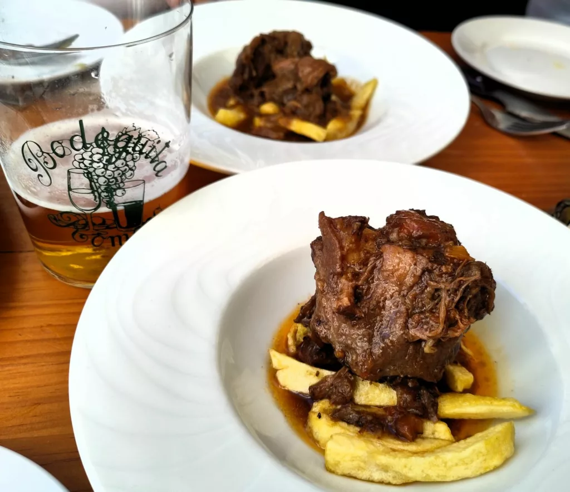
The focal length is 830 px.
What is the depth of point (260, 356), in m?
0.392
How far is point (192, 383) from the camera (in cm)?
33.4
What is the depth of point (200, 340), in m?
0.354
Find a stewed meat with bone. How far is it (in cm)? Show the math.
Location: (396, 294)
Edges: (315, 268), (481, 318)
Size in the image = √((481 − 315)² + (318 − 268)²) = 173 px
Actual size ≈ 7.3 cm
Distance = focal length × actual size / size in the image = 830 × 7.3 / 173 = 35.0 cm
